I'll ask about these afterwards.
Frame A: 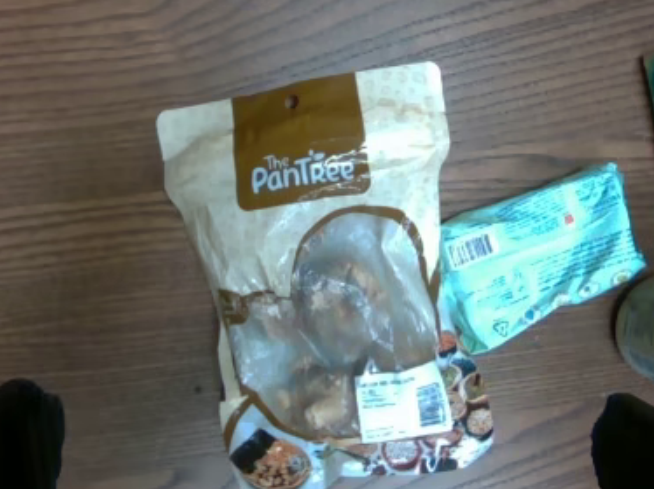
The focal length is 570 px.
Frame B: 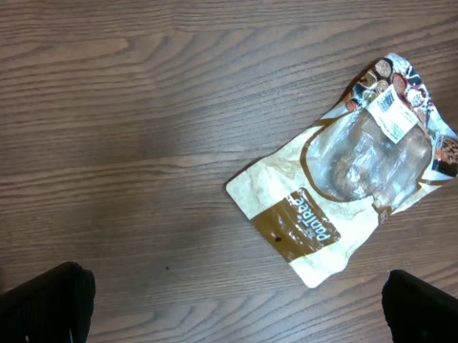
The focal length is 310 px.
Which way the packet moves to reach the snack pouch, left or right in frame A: left.
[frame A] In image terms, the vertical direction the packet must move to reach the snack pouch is up.
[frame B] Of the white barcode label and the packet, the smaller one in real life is the white barcode label.
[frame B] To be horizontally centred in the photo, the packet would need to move left.
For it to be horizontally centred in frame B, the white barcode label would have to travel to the left.
